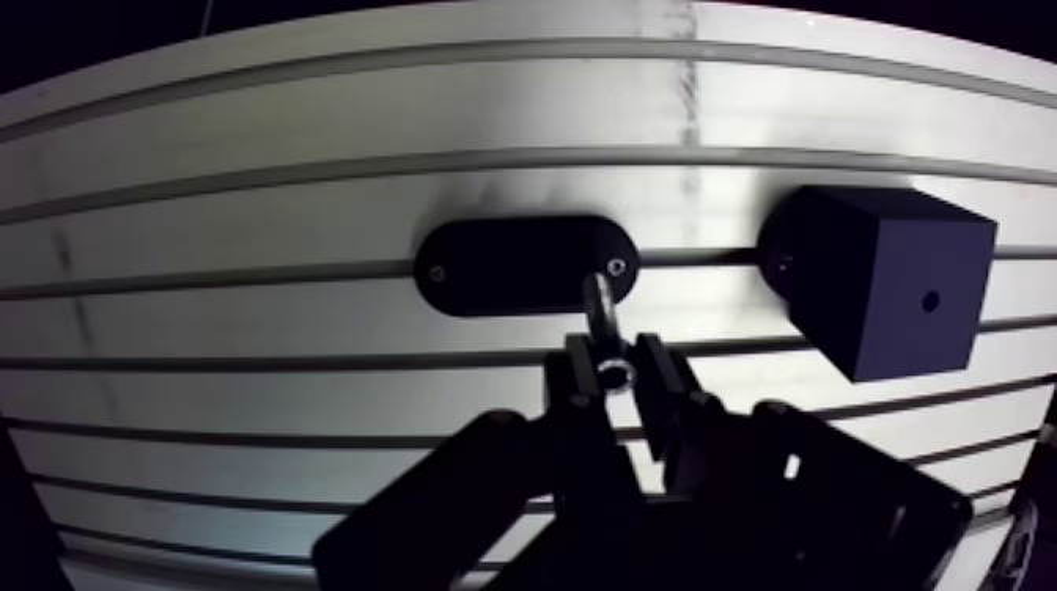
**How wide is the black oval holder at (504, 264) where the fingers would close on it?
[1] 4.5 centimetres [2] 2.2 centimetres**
[1]

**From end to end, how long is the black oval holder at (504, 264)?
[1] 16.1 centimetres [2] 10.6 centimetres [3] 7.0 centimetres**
[2]

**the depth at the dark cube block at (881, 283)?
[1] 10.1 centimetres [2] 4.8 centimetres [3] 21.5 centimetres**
[3]

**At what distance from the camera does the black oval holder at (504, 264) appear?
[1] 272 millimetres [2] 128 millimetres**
[1]

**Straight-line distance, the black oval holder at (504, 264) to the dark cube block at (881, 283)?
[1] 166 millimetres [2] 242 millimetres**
[1]

